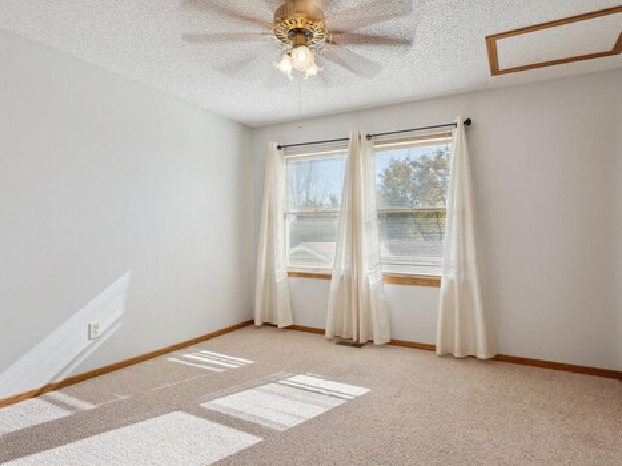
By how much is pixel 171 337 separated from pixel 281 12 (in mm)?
3101

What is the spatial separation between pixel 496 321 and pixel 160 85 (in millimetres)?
3799

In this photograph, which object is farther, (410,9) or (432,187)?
(432,187)

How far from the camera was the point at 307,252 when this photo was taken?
15.5 ft

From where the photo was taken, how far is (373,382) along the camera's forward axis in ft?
9.97

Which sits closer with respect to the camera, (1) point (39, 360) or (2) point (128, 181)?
(1) point (39, 360)

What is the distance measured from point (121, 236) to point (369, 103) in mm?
2720

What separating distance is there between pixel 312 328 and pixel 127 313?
202 cm

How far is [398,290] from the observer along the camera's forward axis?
13.2 feet

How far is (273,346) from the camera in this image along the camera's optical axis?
4.00 metres

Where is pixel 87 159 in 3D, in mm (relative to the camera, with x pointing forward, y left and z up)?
(3184, 1792, 591)

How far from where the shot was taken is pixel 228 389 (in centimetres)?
294

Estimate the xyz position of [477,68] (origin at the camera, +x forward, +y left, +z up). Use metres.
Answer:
(3.14, -1.37, 1.34)

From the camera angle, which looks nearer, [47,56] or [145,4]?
[145,4]

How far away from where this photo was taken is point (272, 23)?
2.42 metres

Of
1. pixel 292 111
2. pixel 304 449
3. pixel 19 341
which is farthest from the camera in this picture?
pixel 292 111

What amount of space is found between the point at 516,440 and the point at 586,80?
2.90m

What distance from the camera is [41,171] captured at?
289cm

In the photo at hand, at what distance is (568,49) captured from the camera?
9.06 feet

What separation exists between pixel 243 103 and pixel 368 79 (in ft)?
4.51

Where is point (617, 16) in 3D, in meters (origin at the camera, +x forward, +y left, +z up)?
(2.31, -1.87, 1.32)

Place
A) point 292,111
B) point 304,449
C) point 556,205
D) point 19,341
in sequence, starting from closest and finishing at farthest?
point 304,449 → point 19,341 → point 556,205 → point 292,111

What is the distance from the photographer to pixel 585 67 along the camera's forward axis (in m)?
3.05
